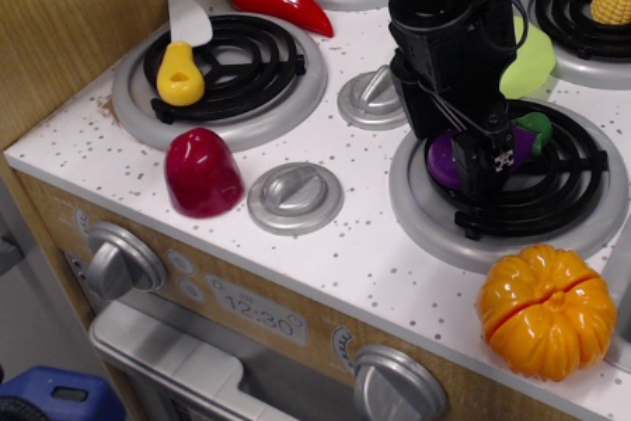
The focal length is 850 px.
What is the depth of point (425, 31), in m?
0.382
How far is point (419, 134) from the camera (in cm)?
48.7
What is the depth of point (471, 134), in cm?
41.3
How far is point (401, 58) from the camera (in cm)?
45.6
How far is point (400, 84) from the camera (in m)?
0.459
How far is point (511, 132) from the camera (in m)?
0.420
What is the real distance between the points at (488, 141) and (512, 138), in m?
0.016
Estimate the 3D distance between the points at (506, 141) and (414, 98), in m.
0.069
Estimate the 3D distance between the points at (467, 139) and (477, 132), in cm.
0.6
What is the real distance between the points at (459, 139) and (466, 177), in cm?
2.8
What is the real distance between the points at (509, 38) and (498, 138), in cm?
5.1
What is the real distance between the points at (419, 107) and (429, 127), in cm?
1.8
